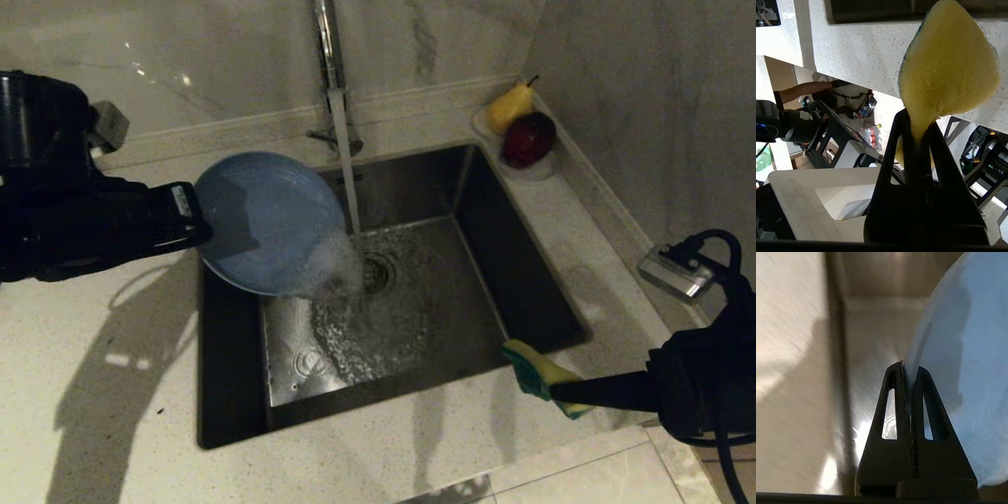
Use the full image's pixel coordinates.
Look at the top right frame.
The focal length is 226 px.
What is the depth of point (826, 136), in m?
0.598
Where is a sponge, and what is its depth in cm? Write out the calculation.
Location: (947, 67)
Edge pixels: (899, 92), (984, 36)
Apparent size = √((984 − 899)² + (92 − 36)²) = 102 px
Real size ≈ 5.0 cm
Distance from the camera = focal length × real size / apparent size = 226 × 5.0 / 102 = 11.1 cm
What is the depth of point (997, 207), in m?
1.011
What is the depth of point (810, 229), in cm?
24.5
